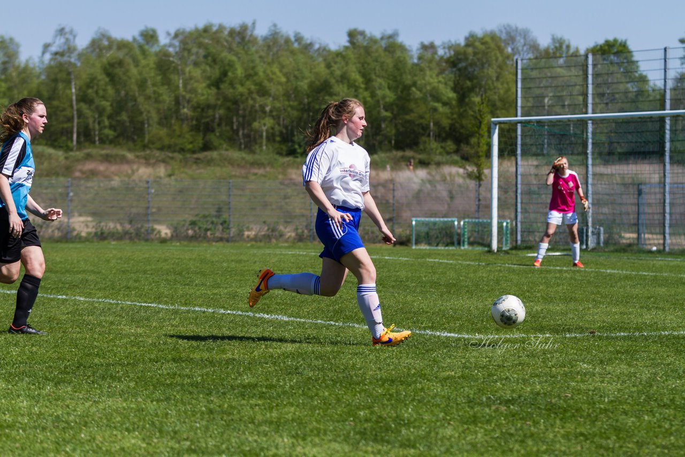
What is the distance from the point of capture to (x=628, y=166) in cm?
2064

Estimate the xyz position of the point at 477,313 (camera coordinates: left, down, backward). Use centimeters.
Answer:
(-137, 87, -784)

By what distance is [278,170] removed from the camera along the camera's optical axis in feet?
190

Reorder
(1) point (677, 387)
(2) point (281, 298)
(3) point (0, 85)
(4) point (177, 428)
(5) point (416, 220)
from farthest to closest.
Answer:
(3) point (0, 85)
(5) point (416, 220)
(2) point (281, 298)
(1) point (677, 387)
(4) point (177, 428)

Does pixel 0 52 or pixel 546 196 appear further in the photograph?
pixel 0 52

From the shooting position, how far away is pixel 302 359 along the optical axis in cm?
532

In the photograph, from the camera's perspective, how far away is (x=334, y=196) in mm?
5961

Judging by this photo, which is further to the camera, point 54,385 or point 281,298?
point 281,298

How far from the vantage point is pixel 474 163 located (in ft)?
104

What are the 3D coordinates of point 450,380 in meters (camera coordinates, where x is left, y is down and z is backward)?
(-0.64, 0.90, -4.59)

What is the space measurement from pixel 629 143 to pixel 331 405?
1841 cm

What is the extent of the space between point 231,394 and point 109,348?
6.39 ft

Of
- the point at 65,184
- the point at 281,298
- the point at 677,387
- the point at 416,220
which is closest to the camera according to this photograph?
the point at 677,387

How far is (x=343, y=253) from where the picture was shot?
19.2ft

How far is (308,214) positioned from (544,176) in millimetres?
13036

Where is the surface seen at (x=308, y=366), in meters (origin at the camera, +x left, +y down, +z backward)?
(0.22, 0.90, -5.05)

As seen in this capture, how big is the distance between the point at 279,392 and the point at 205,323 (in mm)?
3076

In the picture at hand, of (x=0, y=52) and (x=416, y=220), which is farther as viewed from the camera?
(x=0, y=52)

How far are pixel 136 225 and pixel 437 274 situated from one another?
844 inches

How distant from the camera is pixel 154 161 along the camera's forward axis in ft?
199

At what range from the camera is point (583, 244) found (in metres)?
19.5

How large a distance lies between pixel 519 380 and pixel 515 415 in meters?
0.79

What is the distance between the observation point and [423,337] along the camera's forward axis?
20.6 feet
